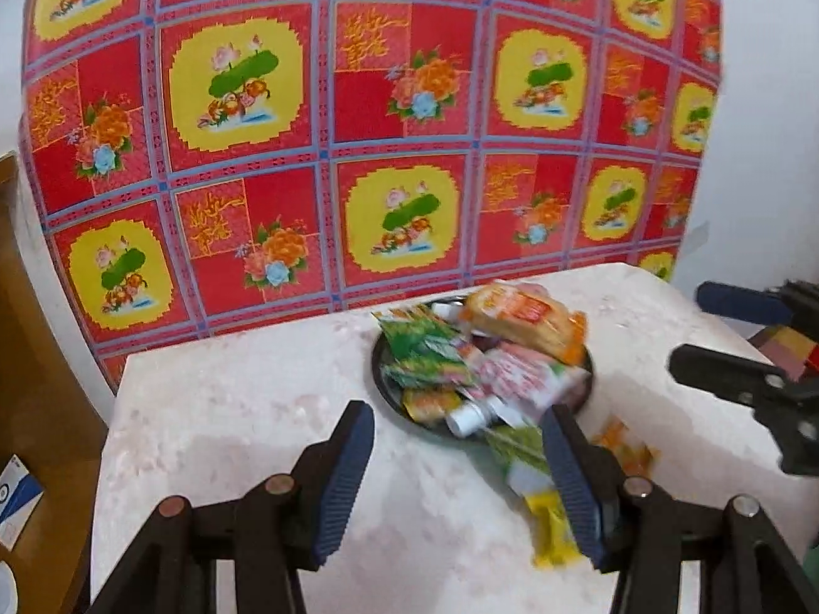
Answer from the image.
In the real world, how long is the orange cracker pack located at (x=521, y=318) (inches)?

3.8

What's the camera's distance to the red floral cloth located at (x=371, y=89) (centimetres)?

28.6

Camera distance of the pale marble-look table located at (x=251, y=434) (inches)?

9.4

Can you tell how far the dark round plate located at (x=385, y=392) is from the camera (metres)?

0.262

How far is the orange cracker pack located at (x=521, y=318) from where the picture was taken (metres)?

0.279

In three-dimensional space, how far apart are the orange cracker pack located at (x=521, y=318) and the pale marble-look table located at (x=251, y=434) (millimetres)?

216

